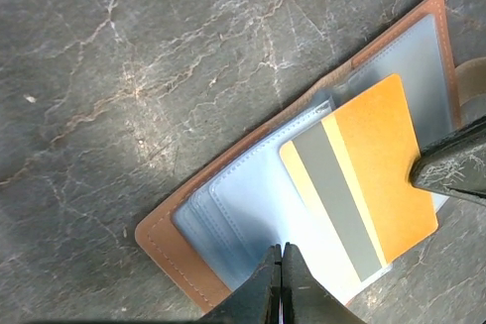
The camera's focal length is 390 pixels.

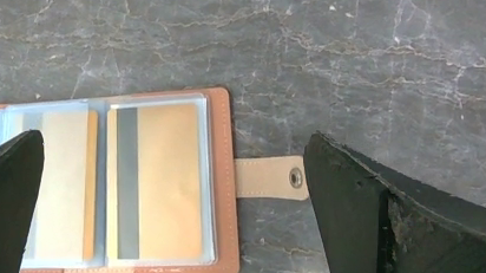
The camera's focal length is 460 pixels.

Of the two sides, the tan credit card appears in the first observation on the right.
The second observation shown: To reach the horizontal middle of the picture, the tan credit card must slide right.
